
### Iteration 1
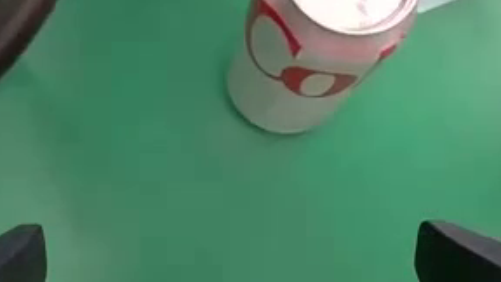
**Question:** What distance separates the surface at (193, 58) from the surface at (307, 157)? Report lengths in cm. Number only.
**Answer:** 8.7

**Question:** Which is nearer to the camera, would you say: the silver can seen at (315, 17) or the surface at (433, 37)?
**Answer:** silver can seen at (315, 17)

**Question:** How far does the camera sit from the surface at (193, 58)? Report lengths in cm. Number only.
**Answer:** 33.3


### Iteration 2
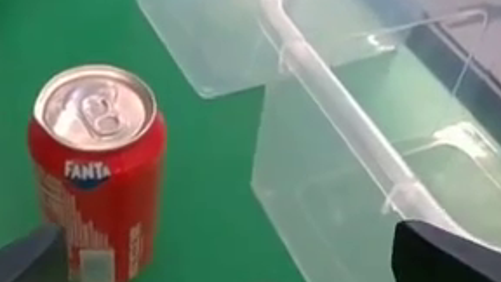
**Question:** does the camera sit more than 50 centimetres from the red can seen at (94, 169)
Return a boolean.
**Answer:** False

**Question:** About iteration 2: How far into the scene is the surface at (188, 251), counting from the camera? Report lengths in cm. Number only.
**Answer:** 35.0


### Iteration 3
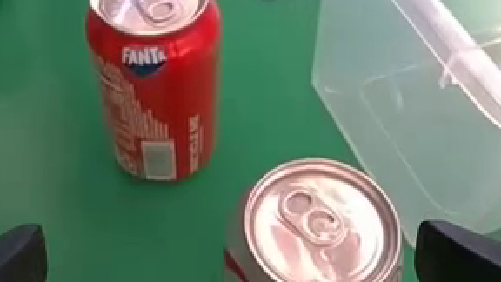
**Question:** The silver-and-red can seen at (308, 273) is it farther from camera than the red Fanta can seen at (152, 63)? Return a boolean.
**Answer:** False

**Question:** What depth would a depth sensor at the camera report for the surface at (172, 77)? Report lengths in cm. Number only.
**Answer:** 26.2

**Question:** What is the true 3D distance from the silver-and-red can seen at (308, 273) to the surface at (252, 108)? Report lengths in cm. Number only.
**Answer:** 20.1

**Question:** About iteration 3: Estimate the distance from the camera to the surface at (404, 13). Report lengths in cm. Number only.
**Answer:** 23.4


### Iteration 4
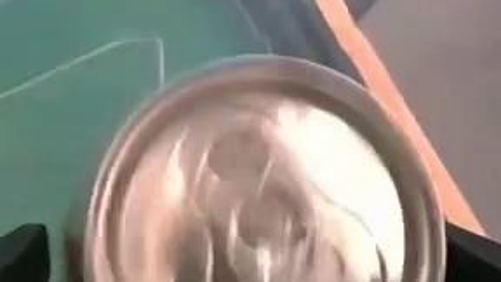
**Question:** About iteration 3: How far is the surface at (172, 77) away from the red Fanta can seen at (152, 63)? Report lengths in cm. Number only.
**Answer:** 1.4


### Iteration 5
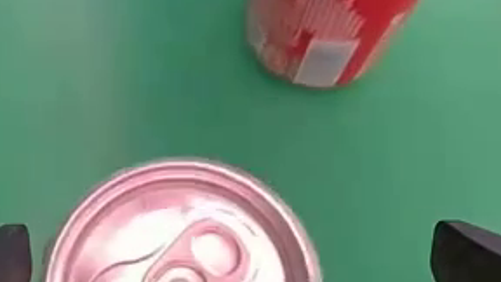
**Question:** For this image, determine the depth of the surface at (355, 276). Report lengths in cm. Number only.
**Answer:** 24.1

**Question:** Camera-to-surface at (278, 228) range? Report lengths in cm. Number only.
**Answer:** 12.4


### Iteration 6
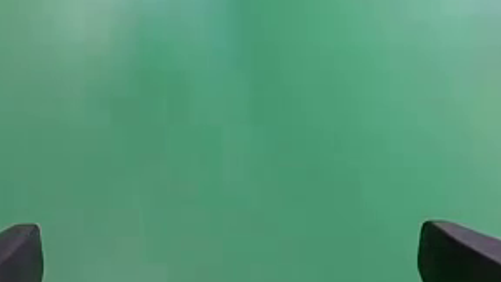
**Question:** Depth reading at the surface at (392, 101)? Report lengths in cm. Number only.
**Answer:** 27.9

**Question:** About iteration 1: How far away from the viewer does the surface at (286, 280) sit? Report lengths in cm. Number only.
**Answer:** 31.1

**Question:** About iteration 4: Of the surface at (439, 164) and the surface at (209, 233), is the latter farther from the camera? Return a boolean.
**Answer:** False

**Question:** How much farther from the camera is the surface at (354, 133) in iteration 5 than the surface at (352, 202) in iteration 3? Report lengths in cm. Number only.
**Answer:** 5.3

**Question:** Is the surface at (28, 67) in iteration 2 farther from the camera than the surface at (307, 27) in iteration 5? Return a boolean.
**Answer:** True

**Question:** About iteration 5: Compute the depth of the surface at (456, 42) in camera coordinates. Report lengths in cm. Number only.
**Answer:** 28.3

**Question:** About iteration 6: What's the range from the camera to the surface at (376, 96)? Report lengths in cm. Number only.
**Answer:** 28.0

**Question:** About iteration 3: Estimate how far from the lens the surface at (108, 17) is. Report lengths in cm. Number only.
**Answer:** 25.0

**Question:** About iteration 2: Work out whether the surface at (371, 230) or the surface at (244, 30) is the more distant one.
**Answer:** surface at (244, 30)

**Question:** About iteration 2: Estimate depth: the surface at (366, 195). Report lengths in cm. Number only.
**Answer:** 25.7

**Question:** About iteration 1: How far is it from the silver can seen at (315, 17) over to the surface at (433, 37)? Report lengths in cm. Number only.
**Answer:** 17.4

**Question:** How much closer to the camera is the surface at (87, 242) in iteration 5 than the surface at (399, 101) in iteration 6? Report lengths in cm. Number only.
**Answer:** 16.0

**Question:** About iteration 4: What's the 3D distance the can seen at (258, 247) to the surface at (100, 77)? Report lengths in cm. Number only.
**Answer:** 14.1

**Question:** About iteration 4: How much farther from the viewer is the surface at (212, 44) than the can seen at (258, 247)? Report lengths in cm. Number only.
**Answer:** 13.3

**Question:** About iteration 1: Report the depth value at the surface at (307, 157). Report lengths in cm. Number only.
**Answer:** 33.0

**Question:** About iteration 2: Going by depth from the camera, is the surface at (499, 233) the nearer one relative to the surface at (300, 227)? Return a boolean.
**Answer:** False

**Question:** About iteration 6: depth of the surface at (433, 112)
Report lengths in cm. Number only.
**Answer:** 27.7

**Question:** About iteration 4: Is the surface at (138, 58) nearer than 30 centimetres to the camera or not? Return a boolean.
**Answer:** True

